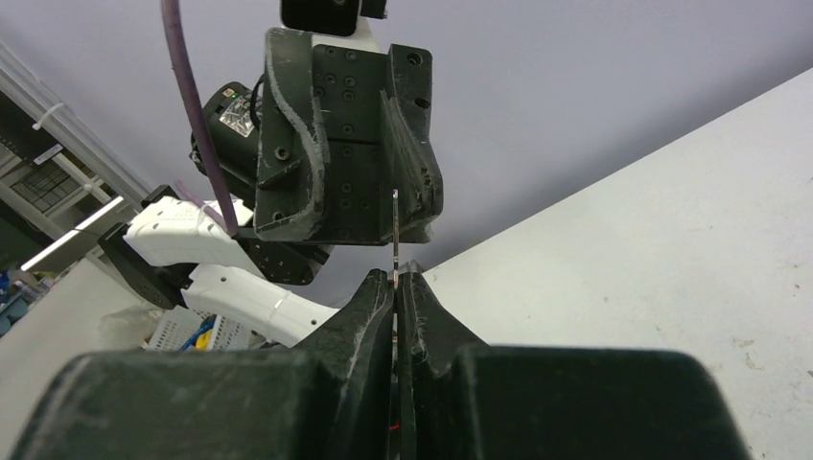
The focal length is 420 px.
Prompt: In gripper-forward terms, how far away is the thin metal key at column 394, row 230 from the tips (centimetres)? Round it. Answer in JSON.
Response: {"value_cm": 3}

